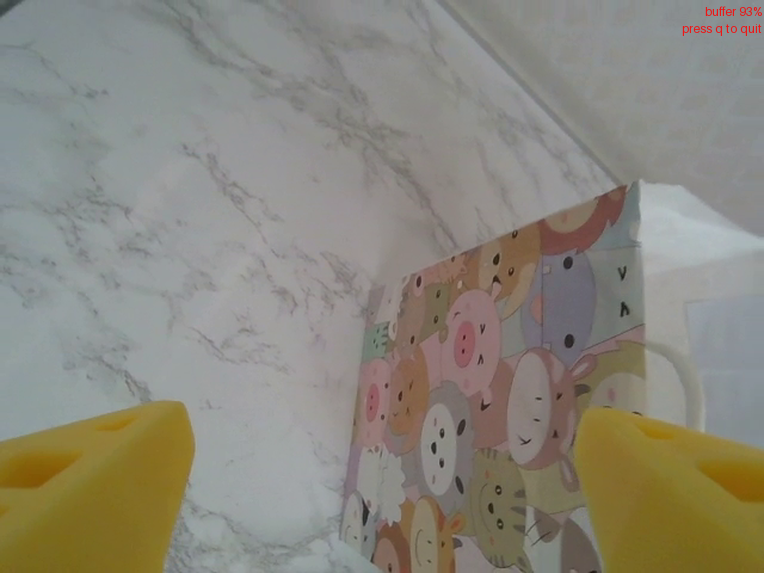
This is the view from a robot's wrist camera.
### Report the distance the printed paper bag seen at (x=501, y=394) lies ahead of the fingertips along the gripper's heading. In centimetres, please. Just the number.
11.2

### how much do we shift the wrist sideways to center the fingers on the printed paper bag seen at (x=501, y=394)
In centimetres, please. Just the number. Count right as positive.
5.9

